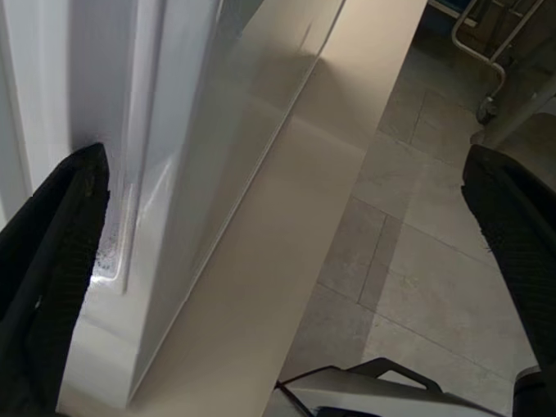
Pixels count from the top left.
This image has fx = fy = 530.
the surface at (107, 174) camera distance	0.12 meters
more remote of the surface at (523, 55) and the surface at (501, 310)	the surface at (523, 55)
depth of the surface at (413, 364)	1.45 meters
